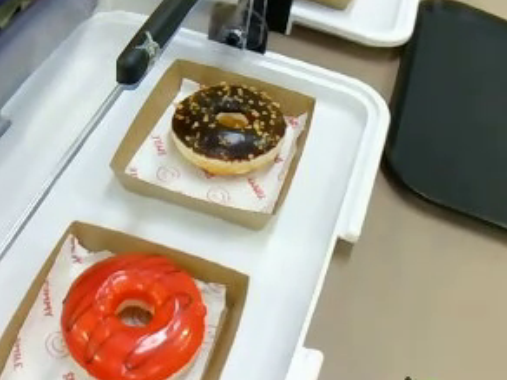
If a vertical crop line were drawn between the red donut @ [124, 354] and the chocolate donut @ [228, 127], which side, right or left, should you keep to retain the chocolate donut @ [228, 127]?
right
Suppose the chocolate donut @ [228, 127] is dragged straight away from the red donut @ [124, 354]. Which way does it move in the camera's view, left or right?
right
